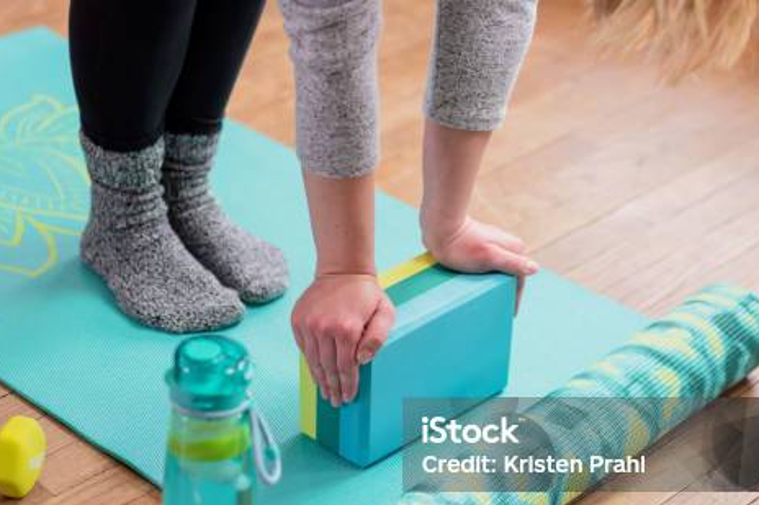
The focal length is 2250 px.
How wide do my fingers need to spread to hold the gray wool sock at <148, 247>? Use centimeters.
9 centimetres
Determine whether the bottle cap is wider than 10 centimetres.
no
Quick one: depth of the rolled yoga mat at <615, 429>? Use centimeters.
200 centimetres
closer to camera: the gray wool sock at <148, 247> or the bottle cap?
the bottle cap
Estimate depth: the blue yoga block. Use centimeters.
204 centimetres
